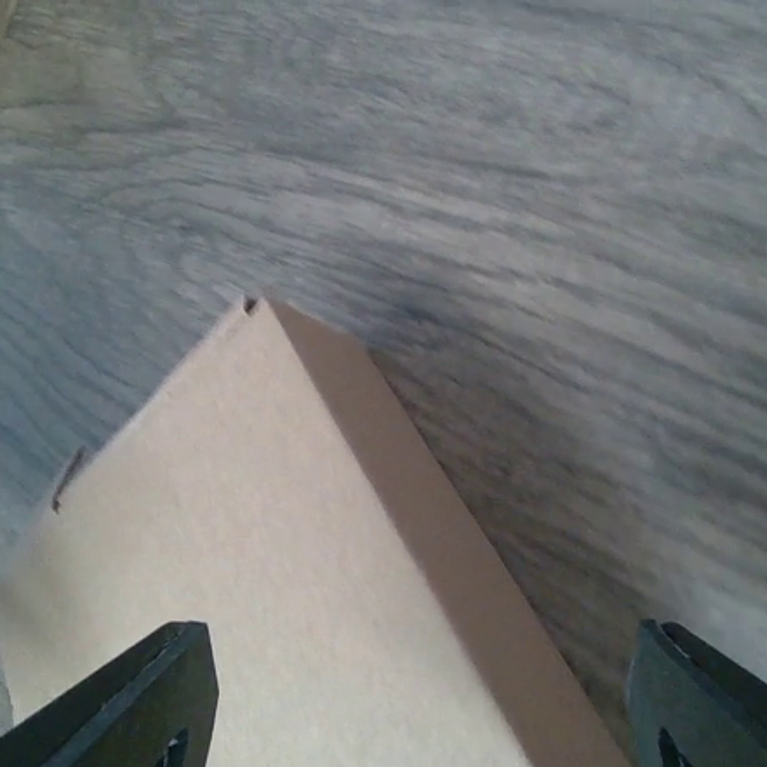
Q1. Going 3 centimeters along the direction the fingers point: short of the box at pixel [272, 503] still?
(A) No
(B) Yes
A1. B

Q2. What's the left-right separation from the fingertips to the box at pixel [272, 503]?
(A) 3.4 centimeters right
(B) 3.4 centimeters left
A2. B

